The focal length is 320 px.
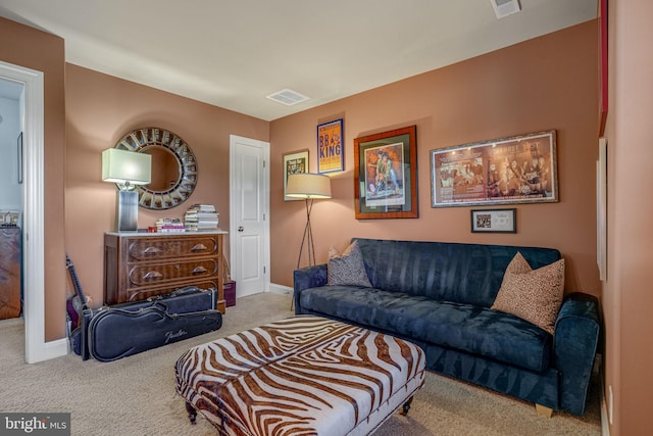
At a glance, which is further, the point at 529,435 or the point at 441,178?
the point at 441,178

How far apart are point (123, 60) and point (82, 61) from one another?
1.40 ft

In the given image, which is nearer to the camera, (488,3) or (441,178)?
(488,3)

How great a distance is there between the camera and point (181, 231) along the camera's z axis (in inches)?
135

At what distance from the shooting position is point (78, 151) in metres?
3.12

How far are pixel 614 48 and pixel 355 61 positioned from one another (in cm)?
222

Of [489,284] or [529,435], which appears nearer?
[529,435]

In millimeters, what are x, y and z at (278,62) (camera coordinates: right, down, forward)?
(-464, -1485, 3047)

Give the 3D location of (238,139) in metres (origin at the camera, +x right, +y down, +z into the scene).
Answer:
(-1.24, -1.10, 4.46)

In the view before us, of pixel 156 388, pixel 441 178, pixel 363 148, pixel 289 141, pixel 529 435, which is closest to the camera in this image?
pixel 529 435

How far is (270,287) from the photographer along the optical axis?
476 centimetres

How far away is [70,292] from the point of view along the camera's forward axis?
10.1ft

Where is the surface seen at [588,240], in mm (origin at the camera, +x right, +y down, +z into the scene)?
(1942, 167, 2361)

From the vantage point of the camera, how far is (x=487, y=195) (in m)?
2.82

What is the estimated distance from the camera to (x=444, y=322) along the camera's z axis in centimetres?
214

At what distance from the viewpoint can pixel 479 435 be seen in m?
1.63

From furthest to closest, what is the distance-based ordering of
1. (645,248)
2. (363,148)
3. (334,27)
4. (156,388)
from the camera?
(363,148) → (334,27) → (156,388) → (645,248)

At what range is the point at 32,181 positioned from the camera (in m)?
2.48

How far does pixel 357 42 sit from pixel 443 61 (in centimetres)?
90

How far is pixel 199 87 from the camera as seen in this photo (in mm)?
3631

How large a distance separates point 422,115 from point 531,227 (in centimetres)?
146

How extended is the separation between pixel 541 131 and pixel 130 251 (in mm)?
3745

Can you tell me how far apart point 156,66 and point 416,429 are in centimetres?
367
